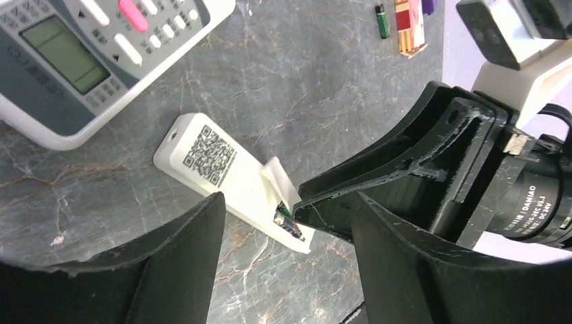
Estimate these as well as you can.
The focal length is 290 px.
Estimate the distance from the camera to the point at (438, 281).
=> ~6.1 cm
Please verify whether the lens is less than 25 cm from the point at (374, 48).
=> no
Can you tell how far the point at (548, 33) is from the camera?
=> ~12.9 cm
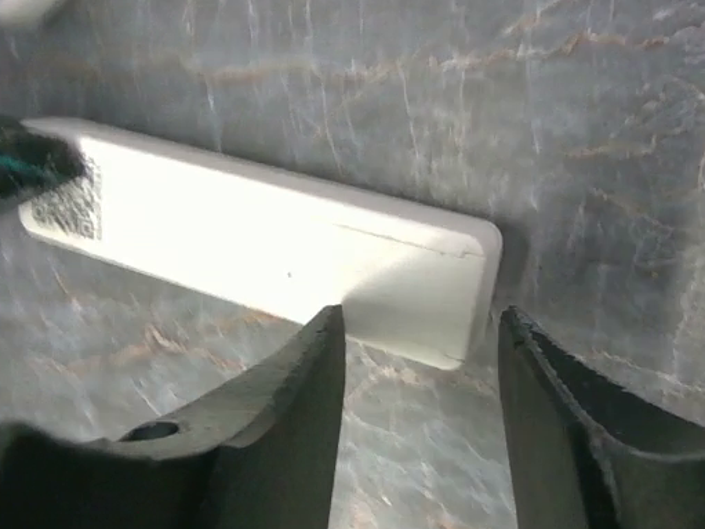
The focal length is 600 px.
Estimate the distance from the camera to the point at (392, 22).
=> ~15.6 cm
Please verify whether the lens is less than 4 cm from the point at (574, 466).
=> no
Can you tell how far the point at (684, 35) is from the camera?
=> ~12.6 cm
